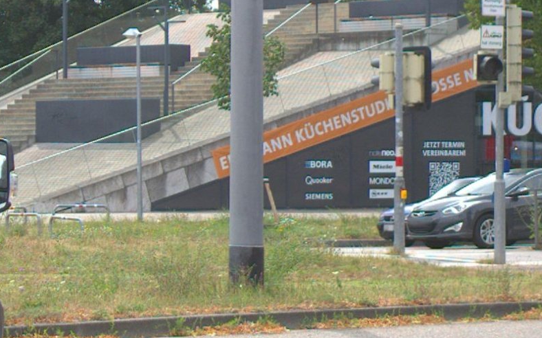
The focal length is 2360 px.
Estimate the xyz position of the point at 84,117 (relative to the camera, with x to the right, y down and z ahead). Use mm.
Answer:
(-5353, -1459, 67348)

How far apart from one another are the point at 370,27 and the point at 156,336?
5507cm

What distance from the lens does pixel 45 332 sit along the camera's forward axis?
658 inches

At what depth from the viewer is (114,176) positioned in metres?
62.3

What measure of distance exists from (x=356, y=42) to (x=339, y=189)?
760cm

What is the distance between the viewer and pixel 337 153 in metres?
65.2

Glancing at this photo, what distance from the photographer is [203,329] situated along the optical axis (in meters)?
17.9

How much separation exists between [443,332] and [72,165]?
46.1m

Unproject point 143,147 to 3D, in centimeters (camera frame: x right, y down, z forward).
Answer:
(-351, -60, 6503)

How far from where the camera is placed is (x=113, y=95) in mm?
70837

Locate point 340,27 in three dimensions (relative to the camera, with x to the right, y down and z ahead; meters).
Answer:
(2.16, -4.39, 73.71)

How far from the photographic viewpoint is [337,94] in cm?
6598

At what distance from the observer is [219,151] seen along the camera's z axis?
63631 millimetres

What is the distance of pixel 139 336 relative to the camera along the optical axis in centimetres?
1736

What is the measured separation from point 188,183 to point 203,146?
110 centimetres

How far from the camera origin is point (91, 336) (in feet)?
55.9
